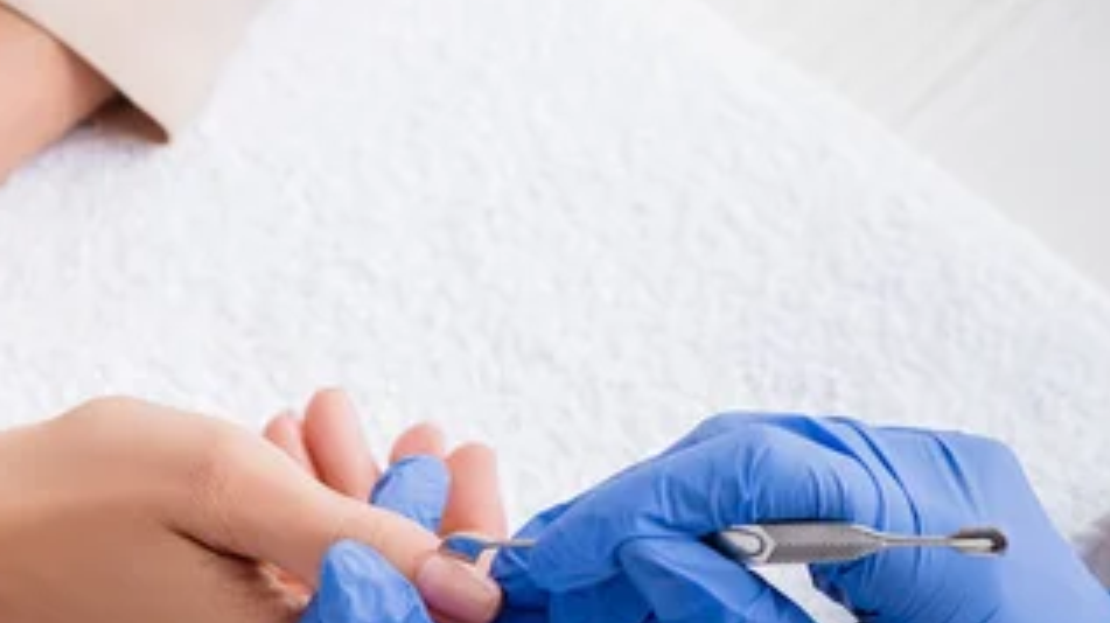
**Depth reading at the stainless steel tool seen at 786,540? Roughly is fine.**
Approx. 30 inches.

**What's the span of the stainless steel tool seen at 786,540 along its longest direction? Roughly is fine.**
Approx. 5 inches.

